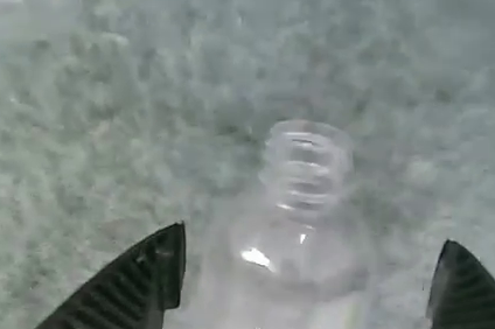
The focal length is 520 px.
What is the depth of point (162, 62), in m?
0.13
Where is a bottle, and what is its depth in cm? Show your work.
Pixel: (281, 293)
Endpoints: (199, 279), (372, 281)
Span in pixels = √((372 − 199)² + (281 − 279)²) = 173 px
Real span ≈ 5.2 cm
Depth = focal length × real span / span in pixels = 520 × 5.2 / 173 = 15.6 cm
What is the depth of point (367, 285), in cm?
15.9
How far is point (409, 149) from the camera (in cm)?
14.3
